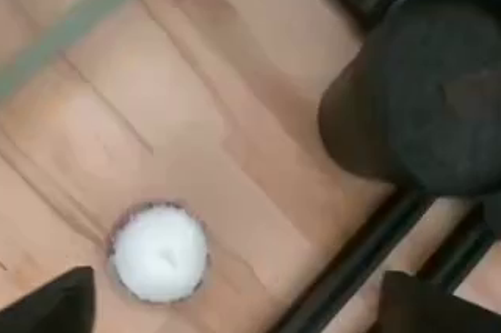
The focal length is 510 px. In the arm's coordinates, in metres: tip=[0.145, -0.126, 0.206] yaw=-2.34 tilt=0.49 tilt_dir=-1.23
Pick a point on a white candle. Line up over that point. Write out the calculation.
White candle: at (158, 252)
Where the gripper would land: (131, 260)
Error right in the picture ≈ 0.016 m
Error up in the picture ≈ 0.005 m
Picture right, in the arm's axes = (cos(yaw), sin(yaw)) = (cos(-2.34), sin(-2.34)) = (-0.696, -0.718)
Picture up, in the arm's axes = (-sin(yaw), cos(yaw)) = (0.718, -0.696)
Move = error right · picture right + error up · picture up = 0.016 · (-0.696, -0.718) + 0.005 · (0.718, -0.696) = (-0.008, -0.015) m
Goal = tip + move = (0.145, -0.126) + (-0.008, -0.015) = (0.137, -0.141) m
Length of the move = √((-0.008)² + (-0.015)²) = 0.017 m
Lined up to begin with (within 0.02 m)? 0.017 < 0.02, so yes
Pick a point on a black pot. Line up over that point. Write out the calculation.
Black pot: at (459, 85)
Where the gripper would land: (131, 260)
Error right in the picture ≈ 0.150 m
Error up in the picture ≈ 0.088 m
Picture right, in the arm's axes = (cos(yaw), sin(yaw)) = (cos(-2.34), sin(-2.34)) = (-0.696, -0.718)
Picture up, in the arm's axes = (-sin(yaw), cos(yaw)) = (0.718, -0.696)
Move = error right · picture right + error up · picture up = 0.150 · (-0.696, -0.718) + 0.088 · (0.718, -0.696) = (-0.041, -0.169) m
Goal = tip + move = (0.145, -0.126) + (-0.041, -0.169) = (0.104, -0.295) m
Length of the move = √((-0.041)² + (-0.169)²) = 0.174 m
Lined up to begin with (within 0.02 m)? 0.174 ≥ 0.02, so no
